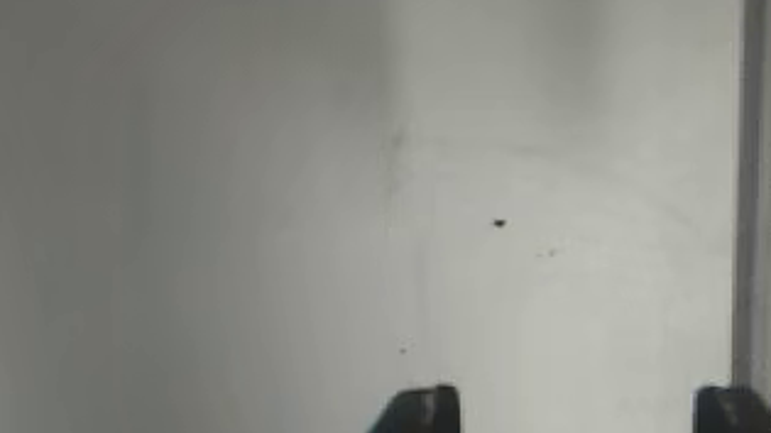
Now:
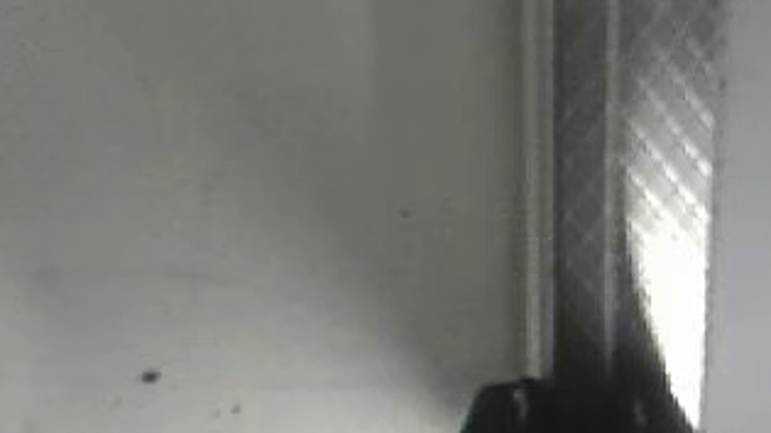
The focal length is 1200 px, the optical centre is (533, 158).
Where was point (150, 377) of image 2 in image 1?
[499, 221]
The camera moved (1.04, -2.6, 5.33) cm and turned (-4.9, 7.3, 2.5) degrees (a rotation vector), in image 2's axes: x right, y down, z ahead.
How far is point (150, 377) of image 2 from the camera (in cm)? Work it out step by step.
In image 1: (499, 221)
Lens distortion: small
With the camera's turn undone = (499, 221) rotated by (4.9, -7.3, -2.5) degrees = (345, 123)
Parallax in y = 123 - 377 = -254 px
Pixels from centre = 123 - 158 = -35 px
Depth = (focal length · move down - pixels from centre · move ahead) / parallax = (1200 · (-2.6) - (-35) · 5.33) / (-254) = (-3120 - (-186.55)) / (-254) = -2933.45 / (-254) = 11.5 cm
